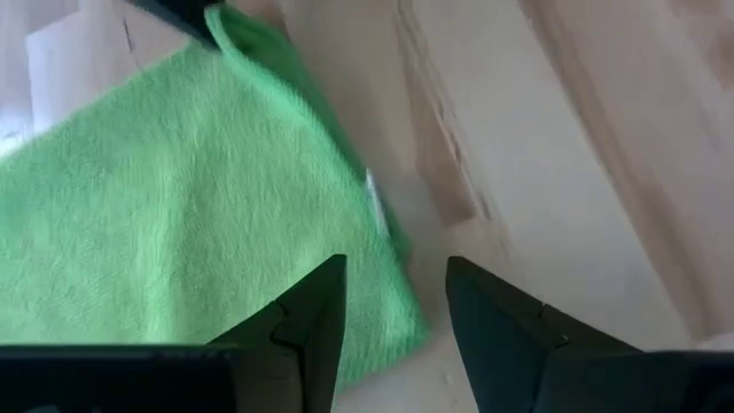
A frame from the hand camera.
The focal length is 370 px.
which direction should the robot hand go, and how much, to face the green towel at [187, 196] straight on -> left 3.1 inches, then up 0.5 inches
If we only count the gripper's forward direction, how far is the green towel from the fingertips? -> 1.4 inches
